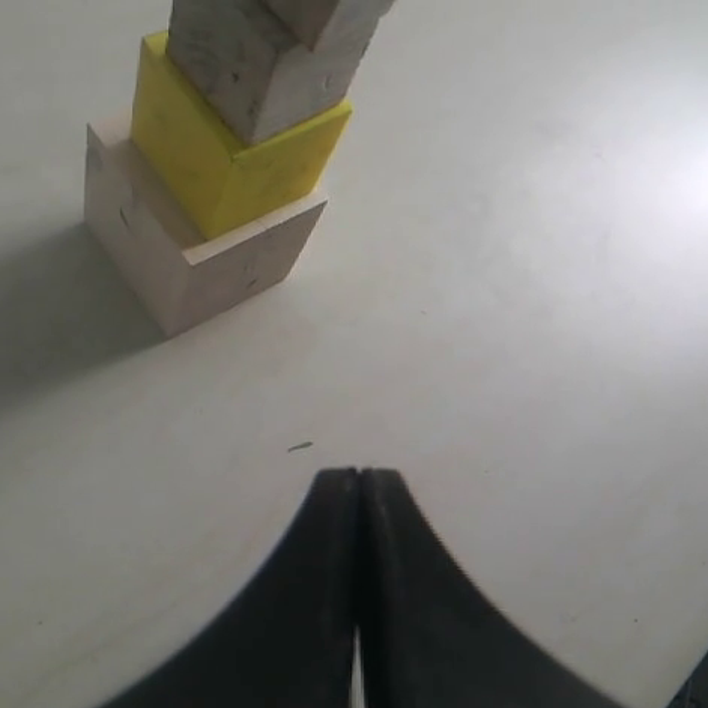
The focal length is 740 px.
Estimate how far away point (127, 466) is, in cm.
34.5
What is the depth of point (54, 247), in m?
0.380
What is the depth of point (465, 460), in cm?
40.6
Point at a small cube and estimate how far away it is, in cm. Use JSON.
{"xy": [265, 83], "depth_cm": 24.7}
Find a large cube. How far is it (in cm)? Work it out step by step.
Position in the image: (226, 184)
Opposite edges: (133, 116), (317, 184)
Size in pixels = √((317 - 133)² + (184 - 116)²) = 196 px
True size ≈ 8.2 cm
Depth = focal length · true size / size in pixels = 740 · 8.2 / 196 = 31.0 cm
